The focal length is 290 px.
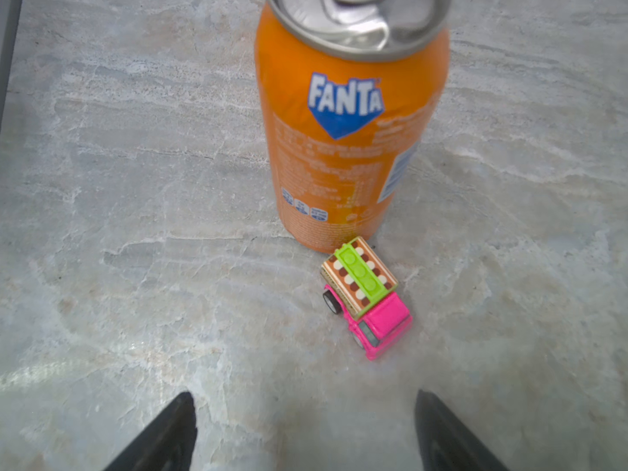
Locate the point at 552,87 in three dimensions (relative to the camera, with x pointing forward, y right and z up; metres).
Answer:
(0.240, 0.189, 0.109)

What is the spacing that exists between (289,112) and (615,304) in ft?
0.686

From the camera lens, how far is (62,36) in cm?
25.1

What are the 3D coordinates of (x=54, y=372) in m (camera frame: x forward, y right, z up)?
(0.144, -0.134, -0.067)

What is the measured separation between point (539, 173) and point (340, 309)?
16.9 cm

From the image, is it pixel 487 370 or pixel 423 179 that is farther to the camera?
pixel 423 179

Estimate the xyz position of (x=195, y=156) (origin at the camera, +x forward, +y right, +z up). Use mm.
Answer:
(202, -83, 52)

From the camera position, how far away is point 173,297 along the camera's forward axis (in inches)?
6.37

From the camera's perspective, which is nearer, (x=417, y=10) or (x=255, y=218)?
(x=417, y=10)

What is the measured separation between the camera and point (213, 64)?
0.240 metres

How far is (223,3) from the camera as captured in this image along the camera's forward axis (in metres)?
0.275

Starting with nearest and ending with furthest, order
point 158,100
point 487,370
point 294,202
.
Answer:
point 294,202 → point 487,370 → point 158,100

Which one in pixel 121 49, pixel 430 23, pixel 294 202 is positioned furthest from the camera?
pixel 121 49

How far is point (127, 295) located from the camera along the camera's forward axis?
0.162 meters

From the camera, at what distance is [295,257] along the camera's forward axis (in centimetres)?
17.4

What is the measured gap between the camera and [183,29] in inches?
10.15

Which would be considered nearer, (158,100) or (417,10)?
(417,10)

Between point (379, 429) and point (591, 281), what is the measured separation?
0.149 meters

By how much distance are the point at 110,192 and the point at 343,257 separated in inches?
6.30

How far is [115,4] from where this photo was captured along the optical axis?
0.270 meters

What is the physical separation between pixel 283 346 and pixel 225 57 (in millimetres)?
223

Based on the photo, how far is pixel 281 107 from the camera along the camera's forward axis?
0.091m

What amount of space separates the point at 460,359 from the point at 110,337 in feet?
0.615
